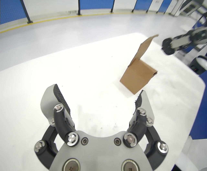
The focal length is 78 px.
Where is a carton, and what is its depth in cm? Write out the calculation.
Pixel: (138, 77)
Opposite edges: (134, 57), (157, 71)
Size in the image = √((157 − 134)² + (71 − 57)²) = 27 px
Real size ≈ 7.9 cm
Depth = focal length × real size ÷ size in the image = 78 × 7.9 ÷ 27 = 22.8 cm
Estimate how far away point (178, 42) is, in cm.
24.8
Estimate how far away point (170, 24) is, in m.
3.365
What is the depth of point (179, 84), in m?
0.368
